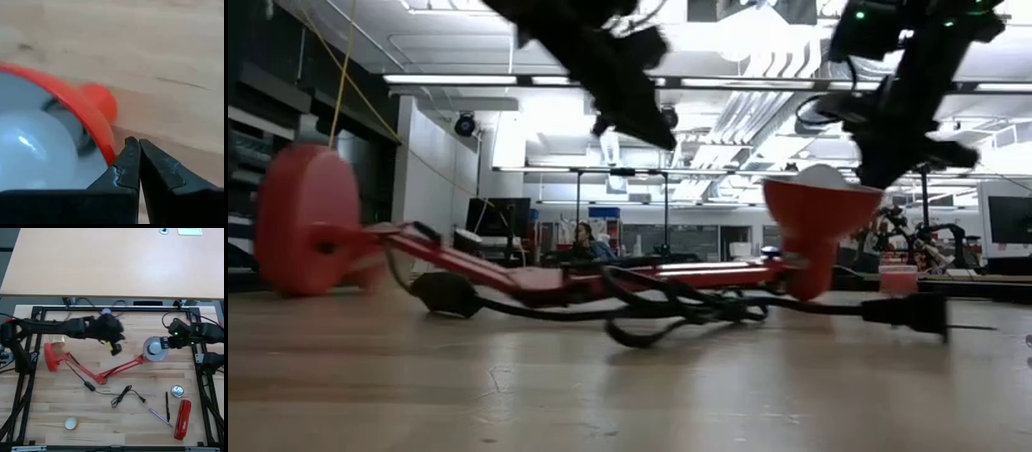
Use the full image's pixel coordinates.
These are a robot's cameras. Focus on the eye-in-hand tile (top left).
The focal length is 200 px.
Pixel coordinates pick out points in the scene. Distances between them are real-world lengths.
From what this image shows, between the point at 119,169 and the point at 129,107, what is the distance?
15.7 centimetres

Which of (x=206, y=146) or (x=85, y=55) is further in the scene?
(x=85, y=55)

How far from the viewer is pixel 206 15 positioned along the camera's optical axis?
0.641 feet

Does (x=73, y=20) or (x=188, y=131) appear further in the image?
(x=73, y=20)

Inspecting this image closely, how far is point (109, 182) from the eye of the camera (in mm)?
61

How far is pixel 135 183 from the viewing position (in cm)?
6.0

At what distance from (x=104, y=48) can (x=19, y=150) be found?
150mm

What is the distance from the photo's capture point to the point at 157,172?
0.07 metres

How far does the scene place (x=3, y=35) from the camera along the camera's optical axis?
281mm

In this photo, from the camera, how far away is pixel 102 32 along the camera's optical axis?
233mm

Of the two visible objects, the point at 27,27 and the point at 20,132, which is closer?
the point at 20,132

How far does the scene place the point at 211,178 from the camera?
196mm

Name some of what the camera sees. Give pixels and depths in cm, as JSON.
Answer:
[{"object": "white lightbulb", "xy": [18, 149], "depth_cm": 13.1}]

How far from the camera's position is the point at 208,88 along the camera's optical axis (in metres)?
0.20

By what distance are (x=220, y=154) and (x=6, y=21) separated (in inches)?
12.30

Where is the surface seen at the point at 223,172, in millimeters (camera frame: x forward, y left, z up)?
(193, -110, -60)

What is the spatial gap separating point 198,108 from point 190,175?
0.492ft

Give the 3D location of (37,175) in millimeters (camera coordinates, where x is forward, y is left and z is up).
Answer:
(131, 48, -41)
